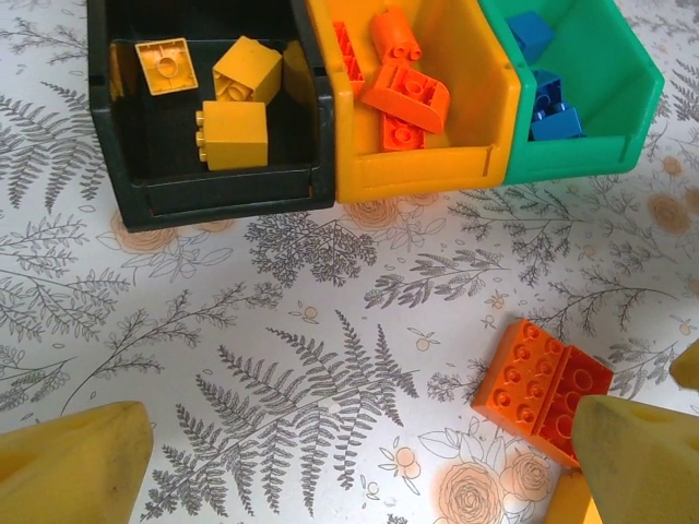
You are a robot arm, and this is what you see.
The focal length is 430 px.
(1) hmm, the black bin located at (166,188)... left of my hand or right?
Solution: left
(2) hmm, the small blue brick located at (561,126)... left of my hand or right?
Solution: right
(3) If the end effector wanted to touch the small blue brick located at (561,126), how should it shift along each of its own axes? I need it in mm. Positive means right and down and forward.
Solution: (146, -28, 244)
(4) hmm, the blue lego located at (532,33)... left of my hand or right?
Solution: right
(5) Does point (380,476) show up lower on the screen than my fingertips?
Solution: yes
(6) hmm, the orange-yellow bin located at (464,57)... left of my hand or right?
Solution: right
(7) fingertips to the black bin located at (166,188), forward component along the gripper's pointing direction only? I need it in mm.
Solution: 154
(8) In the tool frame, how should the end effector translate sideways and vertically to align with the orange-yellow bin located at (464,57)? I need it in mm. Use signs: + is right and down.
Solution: (76, -72)
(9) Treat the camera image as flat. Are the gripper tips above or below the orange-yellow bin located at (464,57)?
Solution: below
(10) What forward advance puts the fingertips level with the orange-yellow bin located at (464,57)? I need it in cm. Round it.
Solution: 26
